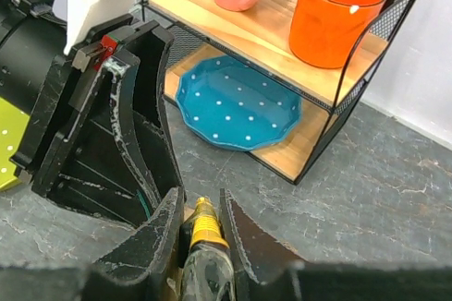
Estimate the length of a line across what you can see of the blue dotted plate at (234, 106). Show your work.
Actual span ~ 19.0 cm
Edges: (181, 78), (286, 136)
Apparent span = sqrt((286 - 181)**2 + (136 - 78)**2) = 120 px
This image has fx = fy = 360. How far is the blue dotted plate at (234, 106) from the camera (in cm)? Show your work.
Distance from the camera = focal length * actual span / apparent span = 360 * 19.0 / 120 = 57.0 cm
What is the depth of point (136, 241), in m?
0.091
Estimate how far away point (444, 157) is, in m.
0.570
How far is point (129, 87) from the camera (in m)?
0.178
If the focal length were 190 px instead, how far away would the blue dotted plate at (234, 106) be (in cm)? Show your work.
Distance from the camera = focal length * actual span / apparent span = 190 * 19.0 / 120 = 30.1 cm
